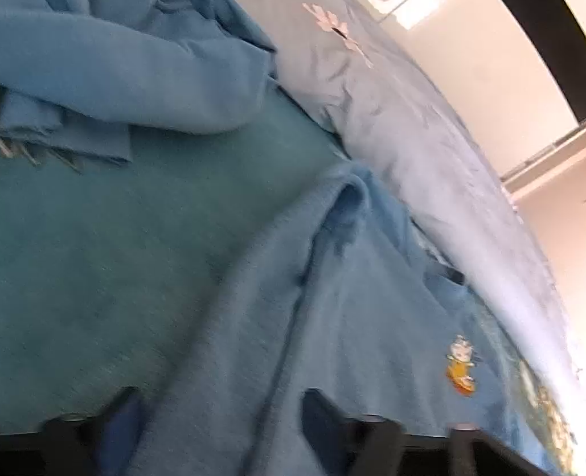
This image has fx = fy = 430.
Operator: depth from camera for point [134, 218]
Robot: 19.4 cm
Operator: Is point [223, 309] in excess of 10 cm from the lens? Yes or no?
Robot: yes
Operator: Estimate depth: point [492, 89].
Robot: 174.3 cm
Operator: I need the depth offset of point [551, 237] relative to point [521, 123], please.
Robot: 106.0 cm
